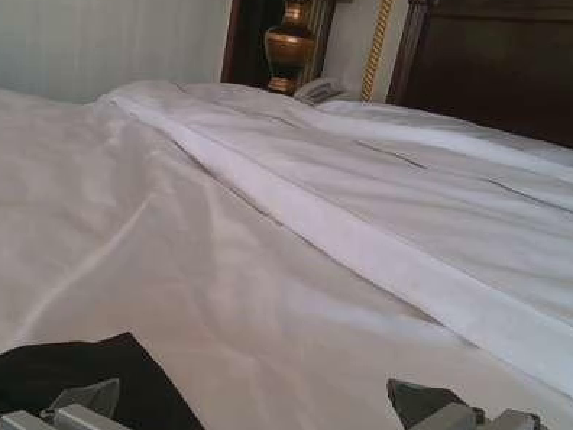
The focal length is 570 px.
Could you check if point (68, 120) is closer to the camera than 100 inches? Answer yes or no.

Yes.

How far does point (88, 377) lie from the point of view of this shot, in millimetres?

295 millimetres.

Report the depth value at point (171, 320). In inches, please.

16.0 inches.

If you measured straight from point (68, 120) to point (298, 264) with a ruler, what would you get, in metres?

0.654 metres.

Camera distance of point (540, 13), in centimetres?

160.2 centimetres.

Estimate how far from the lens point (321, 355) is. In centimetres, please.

40.2 centimetres.

